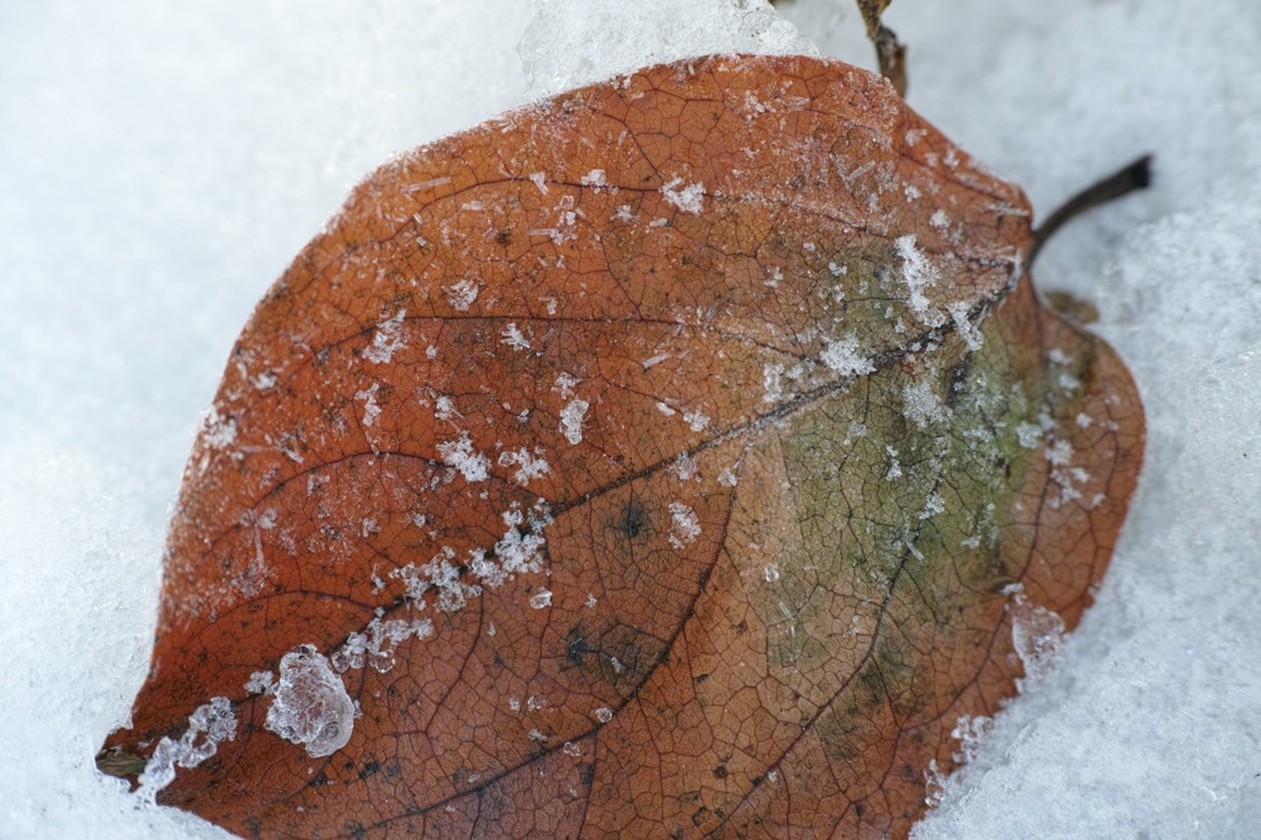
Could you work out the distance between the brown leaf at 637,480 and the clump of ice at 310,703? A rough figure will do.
3 cm.
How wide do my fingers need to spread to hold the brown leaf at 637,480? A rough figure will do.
5 cm.
